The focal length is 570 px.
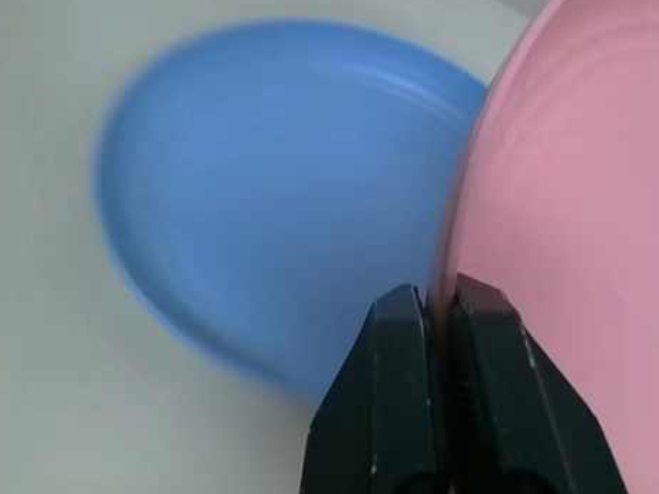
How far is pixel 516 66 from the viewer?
9.6 centimetres

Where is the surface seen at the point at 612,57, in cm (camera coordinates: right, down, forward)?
(6.8, -4.6, 13.2)

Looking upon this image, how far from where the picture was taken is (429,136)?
0.279m

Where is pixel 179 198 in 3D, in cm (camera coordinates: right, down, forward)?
(-5.6, -1.9, 22.2)

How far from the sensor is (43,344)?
0.607 feet

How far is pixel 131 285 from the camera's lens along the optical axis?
18.5cm

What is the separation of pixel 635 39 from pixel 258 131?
16.0cm

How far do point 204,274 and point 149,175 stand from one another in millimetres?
47

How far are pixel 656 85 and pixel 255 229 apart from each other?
14.3cm

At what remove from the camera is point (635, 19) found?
131 millimetres

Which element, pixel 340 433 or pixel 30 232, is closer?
pixel 340 433

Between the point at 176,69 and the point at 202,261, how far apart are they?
0.091 metres

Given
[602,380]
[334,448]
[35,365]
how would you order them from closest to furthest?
[334,448] < [602,380] < [35,365]

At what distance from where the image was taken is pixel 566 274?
0.403ft

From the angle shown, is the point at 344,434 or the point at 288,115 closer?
the point at 344,434

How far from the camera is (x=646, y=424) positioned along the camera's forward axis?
12.5cm

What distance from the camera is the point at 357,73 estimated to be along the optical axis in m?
0.284

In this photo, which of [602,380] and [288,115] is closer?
[602,380]

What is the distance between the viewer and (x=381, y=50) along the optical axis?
0.929 ft

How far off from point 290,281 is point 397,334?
14.1 centimetres

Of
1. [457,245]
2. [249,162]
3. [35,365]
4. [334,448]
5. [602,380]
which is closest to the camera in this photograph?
[334,448]

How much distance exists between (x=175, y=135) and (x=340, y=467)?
20.0 centimetres

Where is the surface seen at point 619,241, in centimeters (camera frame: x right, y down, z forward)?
(7.0, -0.2, 13.1)
